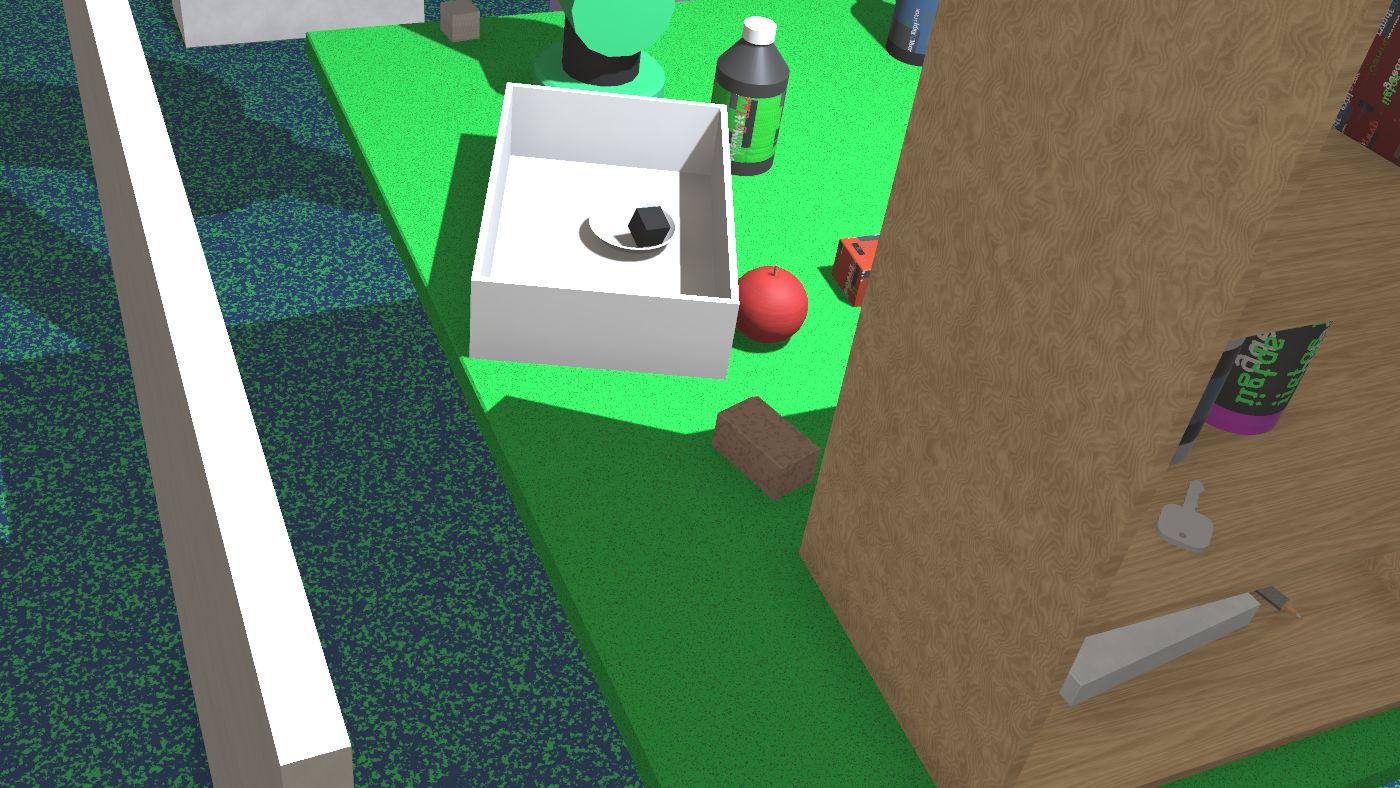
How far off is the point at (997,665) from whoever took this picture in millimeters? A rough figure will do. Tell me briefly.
Depth: 740 mm.
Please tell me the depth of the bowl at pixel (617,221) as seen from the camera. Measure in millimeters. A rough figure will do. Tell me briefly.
Estimated at 1220 mm.
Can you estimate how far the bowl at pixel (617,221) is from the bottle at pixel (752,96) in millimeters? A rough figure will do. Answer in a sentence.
The distance is about 175 mm.
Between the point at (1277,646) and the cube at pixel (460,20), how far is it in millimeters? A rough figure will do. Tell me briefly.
Estimated: 984 mm.
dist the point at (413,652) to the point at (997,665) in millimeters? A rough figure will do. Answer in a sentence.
I get 1414 mm.
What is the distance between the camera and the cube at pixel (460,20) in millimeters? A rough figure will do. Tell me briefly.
Roughly 1432 mm.
